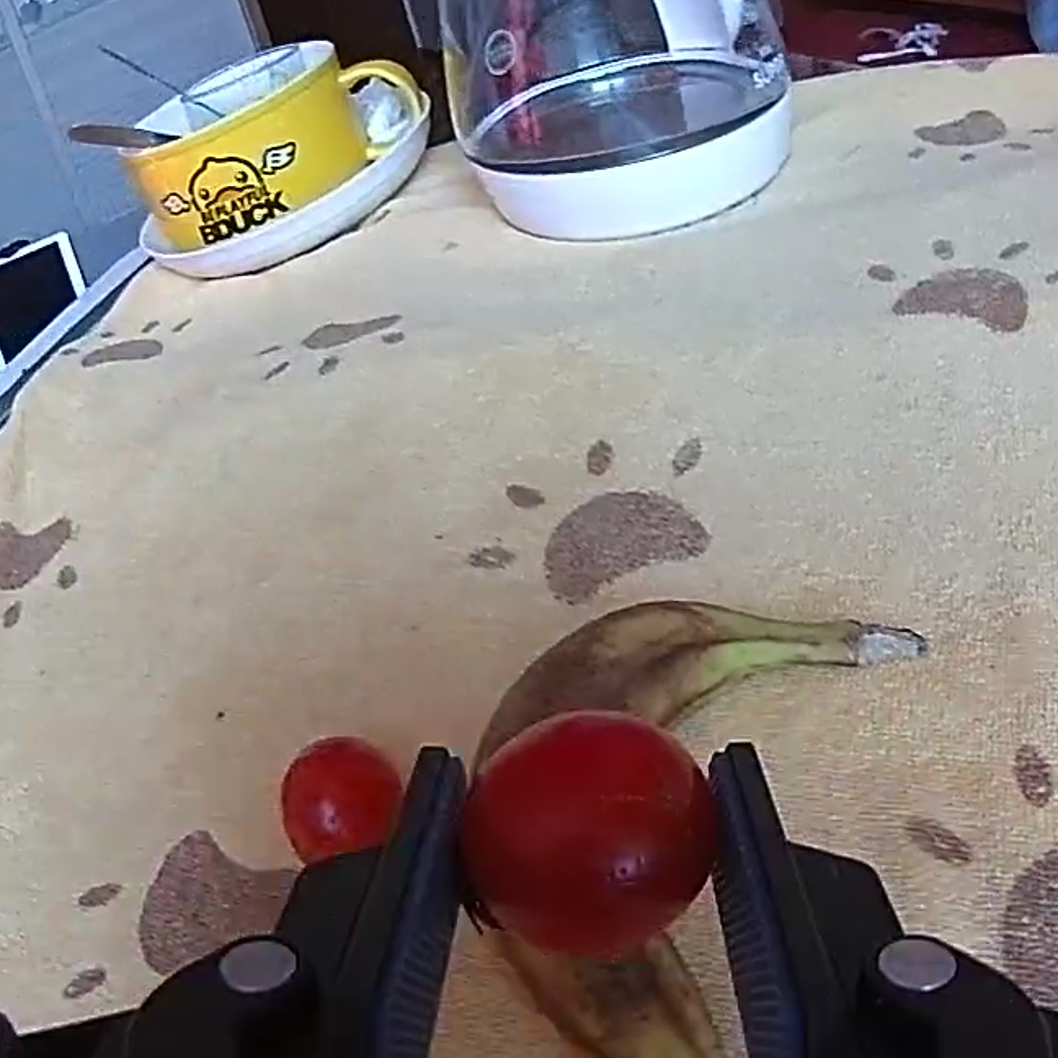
> is the small red tomato at (590,838) thinner than 7 cm across
yes
> closest to cam between the banana at (653,662) and the yellow duck mug at (271,131)? Reply in plain English.
The banana is the nearer one.
> Find the depth of the small red tomato at (590,838). Use cm. Reply in plain English.
Around 10.4 cm.
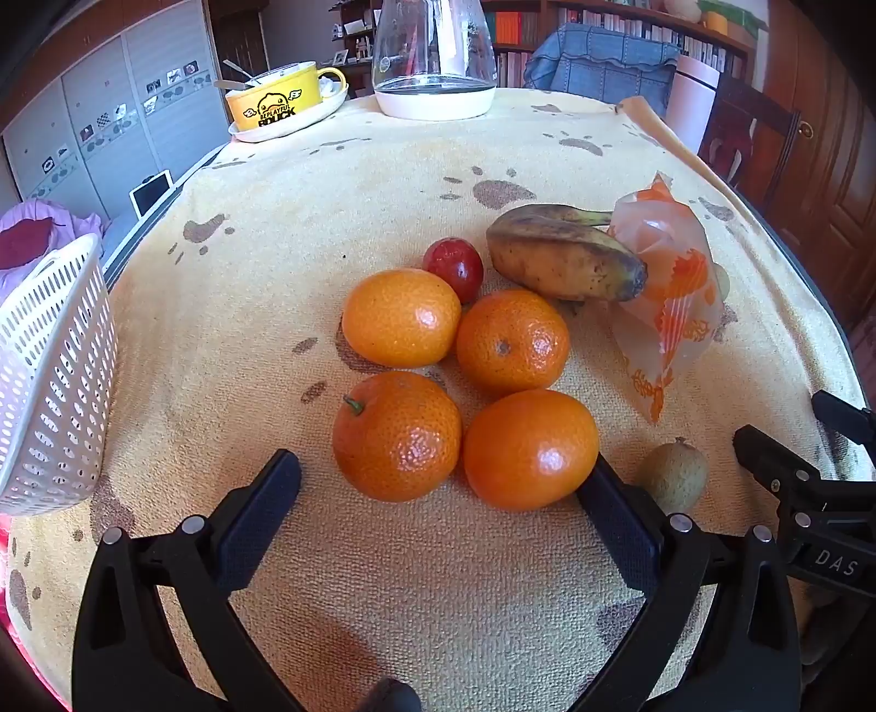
> closest to cam between the banana at (552,251) and the small red tomato? Reply in plain English.
The banana is the nearer one.
> Find the depth of the small orange at (397,436). Use cm. Reply in plain English.
Around 8.5 cm.
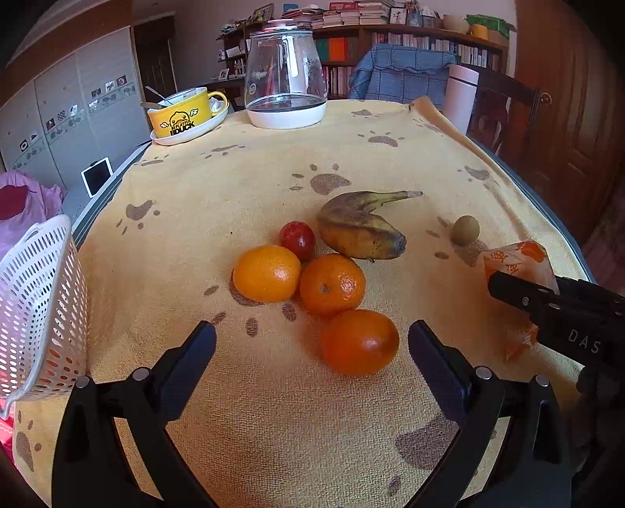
> closest to cam between the small red tomato and the yellow cloth? Reply in plain English.
The yellow cloth is the nearer one.
> Find the depth of the banana. Use cm. Reply in plain English.
Around 12.4 cm.
